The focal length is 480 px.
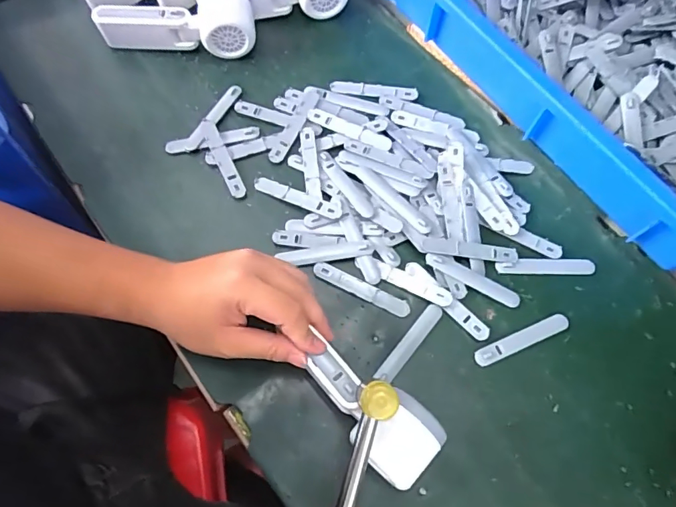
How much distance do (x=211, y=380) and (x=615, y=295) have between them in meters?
0.382

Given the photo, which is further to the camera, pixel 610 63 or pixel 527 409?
pixel 610 63

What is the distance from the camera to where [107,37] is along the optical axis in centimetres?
52.8

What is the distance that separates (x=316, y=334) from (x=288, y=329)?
33 millimetres

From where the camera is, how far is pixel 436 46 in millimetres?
541

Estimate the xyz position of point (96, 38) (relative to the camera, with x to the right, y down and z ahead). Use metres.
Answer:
(-0.274, -0.245, 0.544)

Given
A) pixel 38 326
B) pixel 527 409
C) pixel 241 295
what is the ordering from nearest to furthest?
pixel 241 295, pixel 527 409, pixel 38 326

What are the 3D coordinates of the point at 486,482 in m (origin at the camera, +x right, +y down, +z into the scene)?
(0.121, 0.187, 0.390)

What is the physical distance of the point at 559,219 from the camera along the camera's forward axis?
0.481m

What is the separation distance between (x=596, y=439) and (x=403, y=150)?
31.8 cm

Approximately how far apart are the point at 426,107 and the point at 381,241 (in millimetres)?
171

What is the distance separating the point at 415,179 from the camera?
0.477 m

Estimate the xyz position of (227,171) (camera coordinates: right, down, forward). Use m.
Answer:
(-0.111, -0.083, 0.483)

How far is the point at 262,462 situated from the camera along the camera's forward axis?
0.390 metres

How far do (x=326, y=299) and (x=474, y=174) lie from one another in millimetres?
198

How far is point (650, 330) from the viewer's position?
44.7 centimetres

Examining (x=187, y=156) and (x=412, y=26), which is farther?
(x=412, y=26)

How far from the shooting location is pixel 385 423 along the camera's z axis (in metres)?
0.351

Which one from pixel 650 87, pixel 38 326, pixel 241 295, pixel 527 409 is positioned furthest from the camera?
pixel 38 326

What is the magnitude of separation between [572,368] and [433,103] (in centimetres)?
30.3

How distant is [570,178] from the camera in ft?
1.577

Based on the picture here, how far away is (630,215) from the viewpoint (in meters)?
0.431

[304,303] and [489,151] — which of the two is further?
[489,151]
